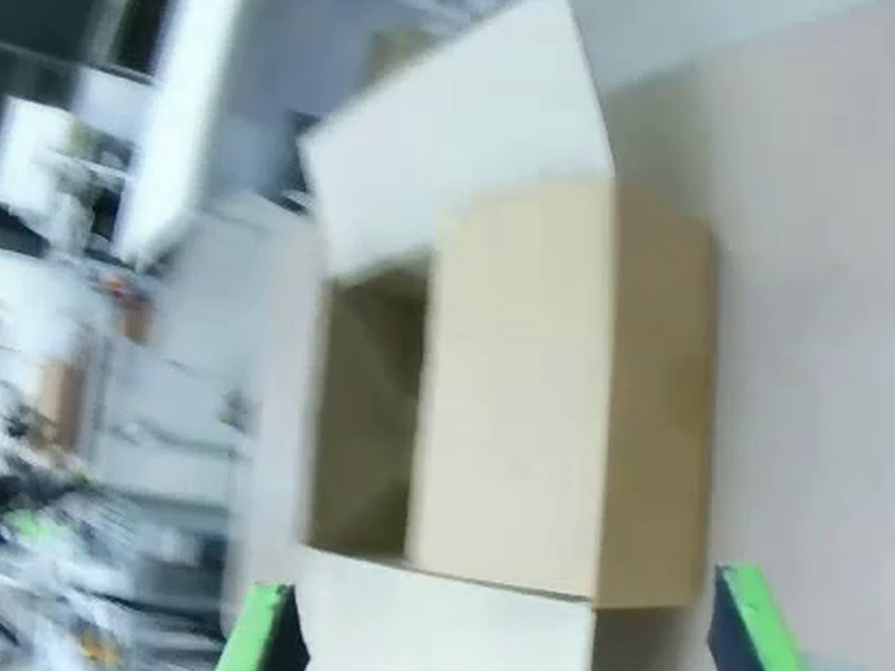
From this photo, how wide is the box near 568,380, in centimeters? Round it.
About 18cm
